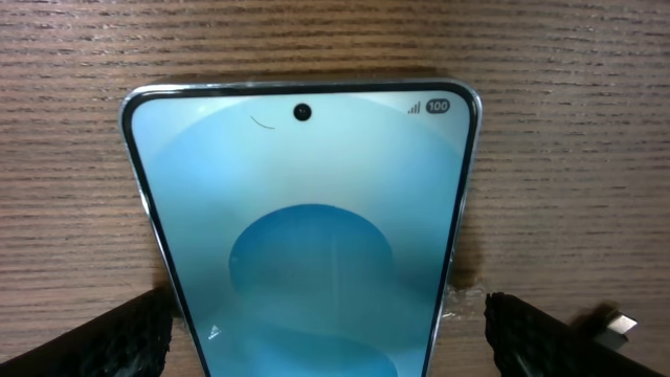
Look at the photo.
(1) Am I supposed to move up or down in my camera frame to point at the phone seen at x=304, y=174?
A. up
B. down
Solution: A. up
(2) Guess how far the phone is from the lens.
A. 11.6 cm
B. 7.3 cm
Solution: B. 7.3 cm
(3) From the jaws, how far left or right is the phone?
Solution: 0.6 cm left
